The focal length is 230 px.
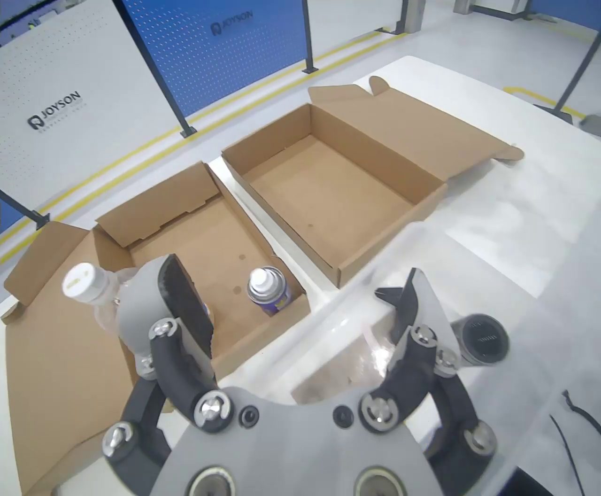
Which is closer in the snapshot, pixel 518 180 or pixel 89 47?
pixel 518 180

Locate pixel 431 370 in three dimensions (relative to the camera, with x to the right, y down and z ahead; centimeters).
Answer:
(4.6, 3.8, 7.4)

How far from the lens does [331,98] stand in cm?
47.2

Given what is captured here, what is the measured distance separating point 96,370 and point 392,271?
40.9 cm

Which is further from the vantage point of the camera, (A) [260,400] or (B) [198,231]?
(B) [198,231]

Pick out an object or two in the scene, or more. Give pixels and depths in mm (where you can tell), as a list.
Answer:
- black cylinder (480, 336): 215 mm
- clear white-capped bottle (84, 286)
- upright spray can (268, 288): 229 mm

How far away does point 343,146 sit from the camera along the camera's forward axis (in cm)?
44.0

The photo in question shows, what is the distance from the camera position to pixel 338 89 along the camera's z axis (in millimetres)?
498

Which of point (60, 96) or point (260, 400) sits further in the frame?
point (60, 96)

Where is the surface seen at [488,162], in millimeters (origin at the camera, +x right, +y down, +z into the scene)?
(368, -183, 409)

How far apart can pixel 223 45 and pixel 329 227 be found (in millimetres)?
2322

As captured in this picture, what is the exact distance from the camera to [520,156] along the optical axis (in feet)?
1.266

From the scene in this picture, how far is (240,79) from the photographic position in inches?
80.80

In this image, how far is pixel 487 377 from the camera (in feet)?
0.832

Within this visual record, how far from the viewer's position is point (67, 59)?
1291 millimetres

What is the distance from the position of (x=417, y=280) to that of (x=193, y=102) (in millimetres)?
2522

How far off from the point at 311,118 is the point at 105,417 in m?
0.584

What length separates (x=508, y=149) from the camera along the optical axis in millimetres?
392
